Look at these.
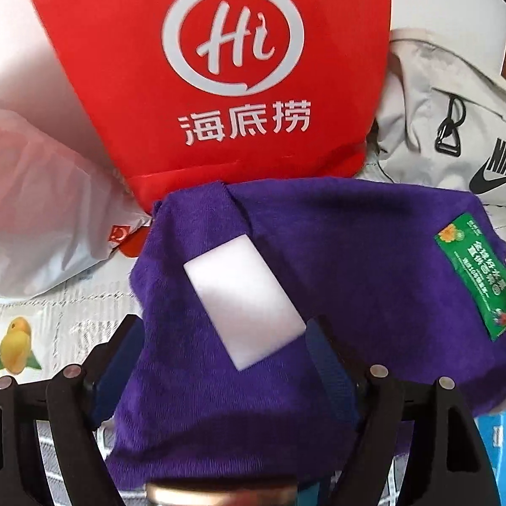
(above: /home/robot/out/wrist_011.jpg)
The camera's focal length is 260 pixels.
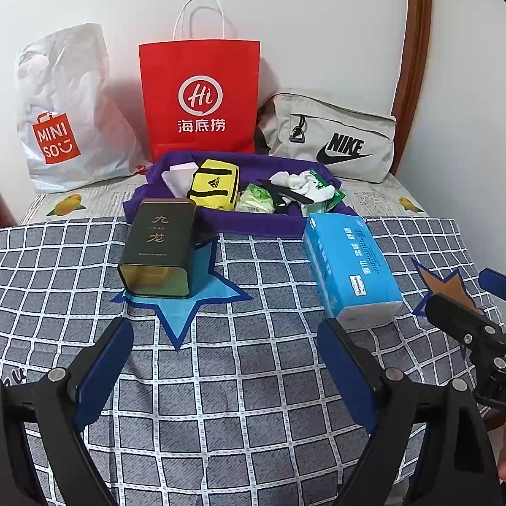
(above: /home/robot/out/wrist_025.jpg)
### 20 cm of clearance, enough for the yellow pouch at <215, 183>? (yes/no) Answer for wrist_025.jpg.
yes

